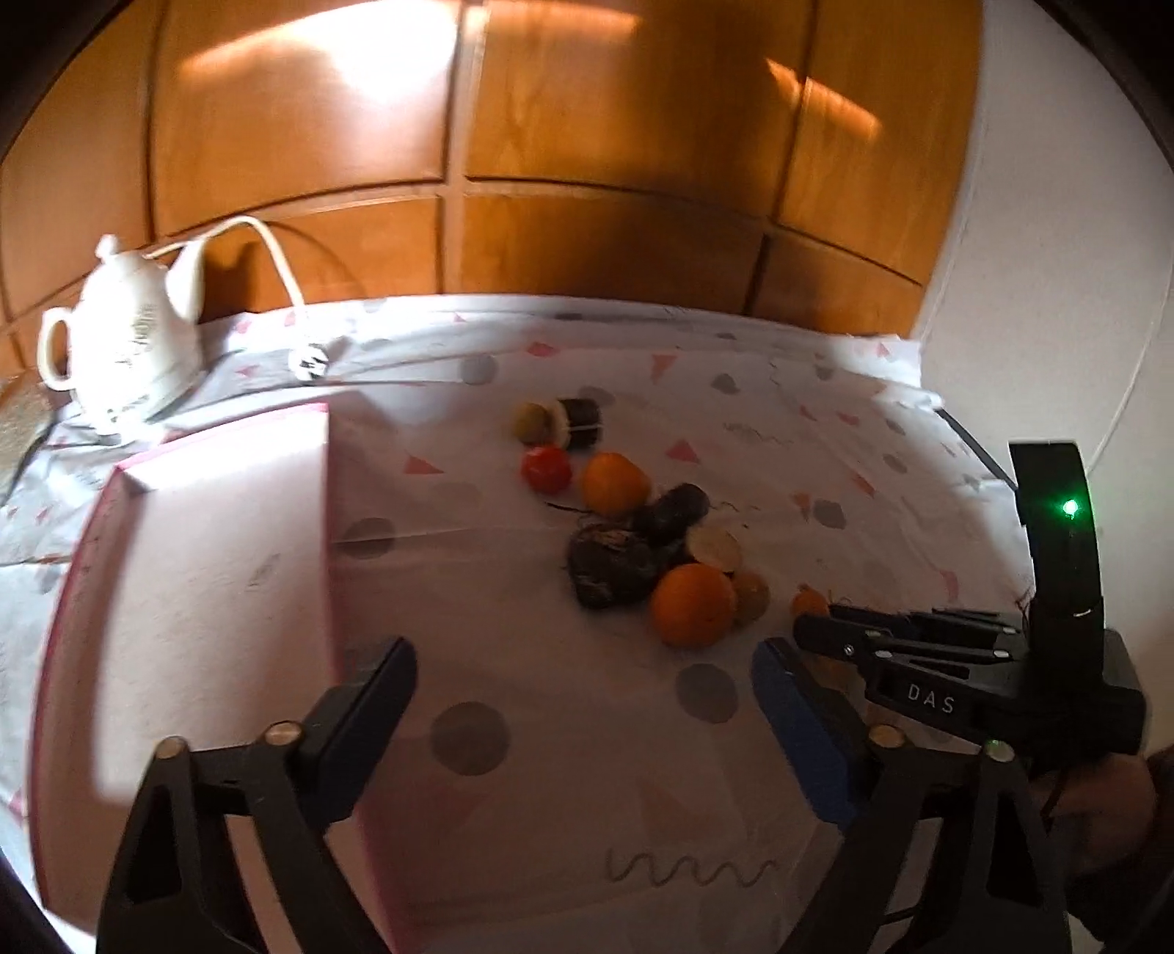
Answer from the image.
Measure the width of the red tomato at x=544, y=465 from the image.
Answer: 3.0 cm
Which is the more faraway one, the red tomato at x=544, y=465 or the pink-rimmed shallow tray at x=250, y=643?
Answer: the red tomato
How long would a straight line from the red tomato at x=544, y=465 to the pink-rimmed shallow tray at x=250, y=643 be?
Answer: 18.8 cm
